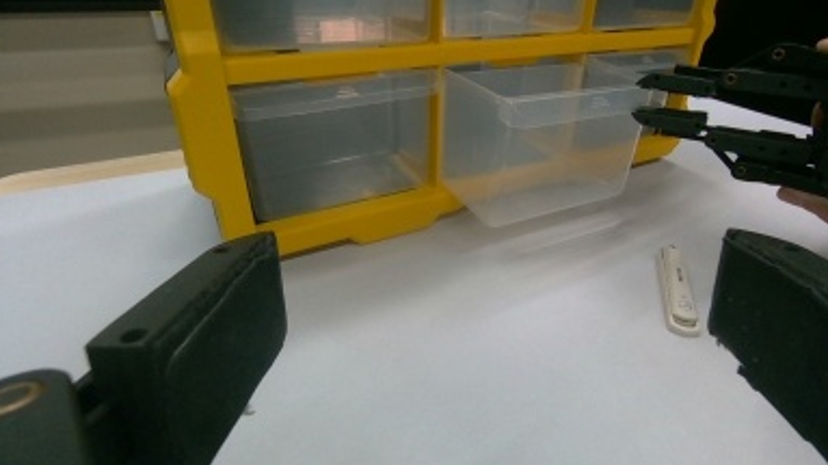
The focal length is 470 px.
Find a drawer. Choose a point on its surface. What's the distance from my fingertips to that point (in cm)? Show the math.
Where the fingertips would meet: at (489, 251), depth ≈ 11.4 cm
Drawer: at (532, 143), depth ≈ 26.3 cm
Forward = object depth - fingertip depth = 26.3 - 11.4 = 14.9 cm
Right of the fingertips ≈ 3.7 cm
Down from the fingertips ≈ -5.1 cm
Total distance = sqrt(forward^2 + right^2 + down^2) = sqrt(14.9^2 + 3.7^2 + (-5.1)^2) = 16.2 cm
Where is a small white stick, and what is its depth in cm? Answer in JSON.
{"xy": [675, 290], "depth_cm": 26.3}
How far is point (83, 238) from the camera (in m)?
0.295
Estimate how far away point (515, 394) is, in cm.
21.1
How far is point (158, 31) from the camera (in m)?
1.138
